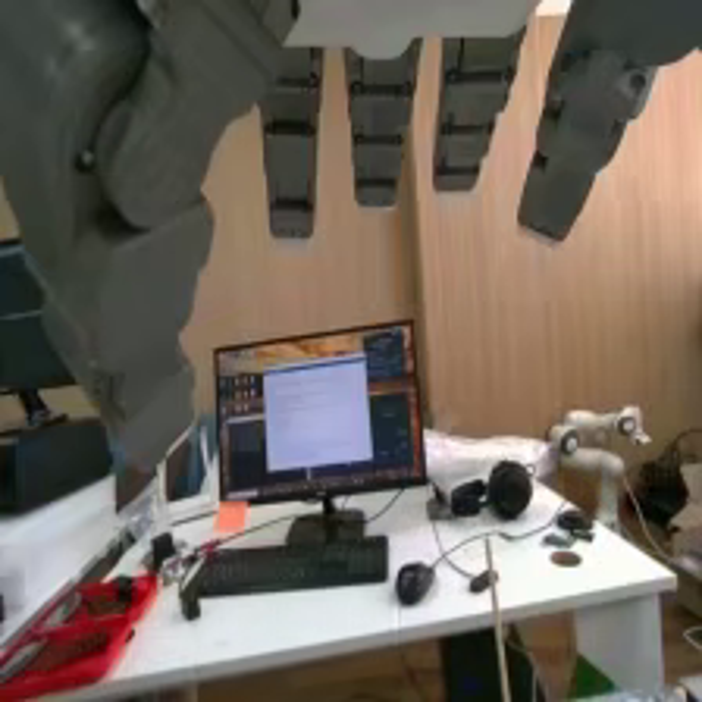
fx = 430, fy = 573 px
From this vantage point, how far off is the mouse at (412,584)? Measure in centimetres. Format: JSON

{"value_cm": 79.1}

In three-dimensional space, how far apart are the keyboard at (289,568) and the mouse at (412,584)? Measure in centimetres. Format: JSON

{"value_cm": 28.2}

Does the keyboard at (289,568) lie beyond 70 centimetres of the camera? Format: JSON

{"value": true}

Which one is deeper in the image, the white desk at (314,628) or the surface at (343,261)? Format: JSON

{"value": "surface at (343,261)"}

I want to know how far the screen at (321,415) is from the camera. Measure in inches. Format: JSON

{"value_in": 43.3}

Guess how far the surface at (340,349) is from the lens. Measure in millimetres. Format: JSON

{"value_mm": 1113}

